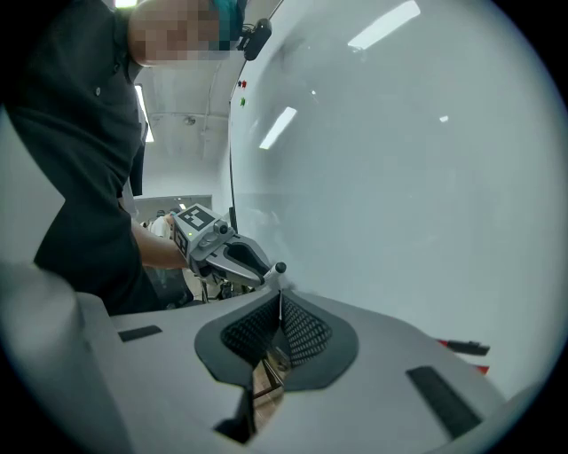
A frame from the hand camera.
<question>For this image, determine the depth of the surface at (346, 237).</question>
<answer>Close to 0.125 metres.</answer>
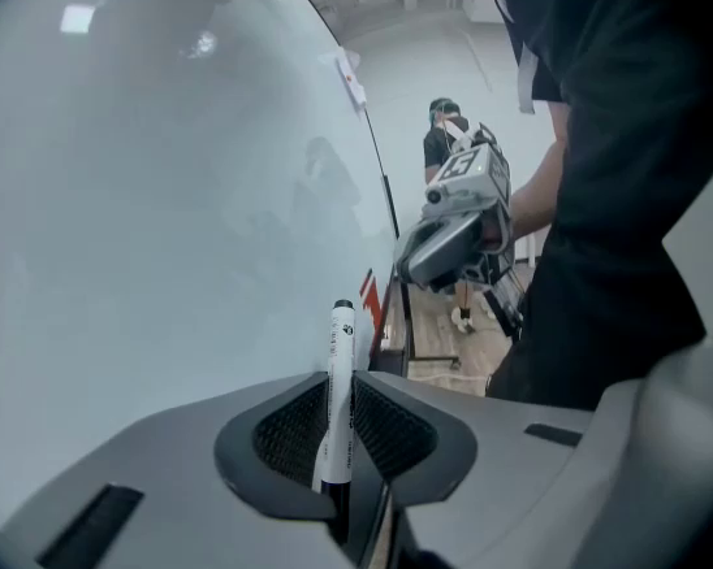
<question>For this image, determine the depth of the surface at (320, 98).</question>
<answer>Close to 0.240 metres.</answer>
